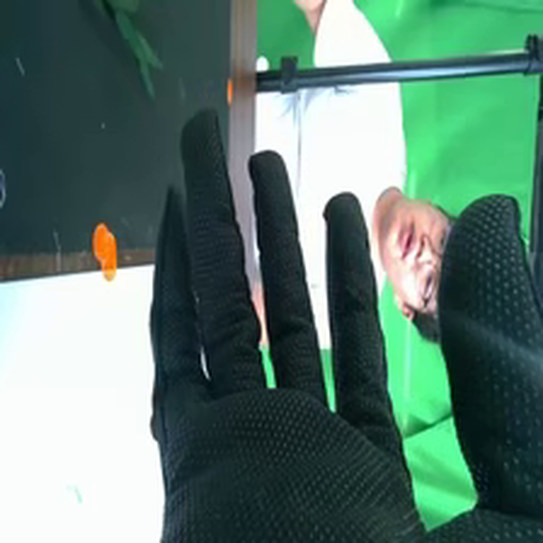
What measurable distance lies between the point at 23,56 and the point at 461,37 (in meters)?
1.467

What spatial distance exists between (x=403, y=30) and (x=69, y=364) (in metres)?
1.452

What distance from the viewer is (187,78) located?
26.2cm

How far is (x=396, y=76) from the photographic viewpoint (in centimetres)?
44.6

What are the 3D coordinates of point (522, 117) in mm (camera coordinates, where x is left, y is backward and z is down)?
(-1119, -1225, -386)

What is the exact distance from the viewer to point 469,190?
1.251m

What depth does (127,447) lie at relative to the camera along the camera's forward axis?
201 mm

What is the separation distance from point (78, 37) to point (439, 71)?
1.553 ft

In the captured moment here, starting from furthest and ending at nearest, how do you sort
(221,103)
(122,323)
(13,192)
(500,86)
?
(500,86) → (221,103) → (122,323) → (13,192)

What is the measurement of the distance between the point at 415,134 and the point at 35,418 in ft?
4.789

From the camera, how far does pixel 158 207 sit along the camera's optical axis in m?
0.226

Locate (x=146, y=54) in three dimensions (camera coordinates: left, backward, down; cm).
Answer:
(9.4, -19.9, -8.9)

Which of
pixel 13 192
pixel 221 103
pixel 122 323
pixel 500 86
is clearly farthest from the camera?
pixel 500 86

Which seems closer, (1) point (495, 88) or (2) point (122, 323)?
(2) point (122, 323)

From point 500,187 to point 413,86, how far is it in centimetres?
46.8

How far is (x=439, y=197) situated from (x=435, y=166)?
87mm

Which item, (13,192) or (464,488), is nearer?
(13,192)

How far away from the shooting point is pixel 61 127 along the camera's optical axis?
0.142m

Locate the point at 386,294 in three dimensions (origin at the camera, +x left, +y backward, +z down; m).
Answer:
(-0.561, -1.364, 0.070)

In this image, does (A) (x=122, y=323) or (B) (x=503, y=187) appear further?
(B) (x=503, y=187)

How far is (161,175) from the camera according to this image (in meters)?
0.227

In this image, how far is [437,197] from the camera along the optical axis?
1273 millimetres

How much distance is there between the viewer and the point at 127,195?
7.51 inches
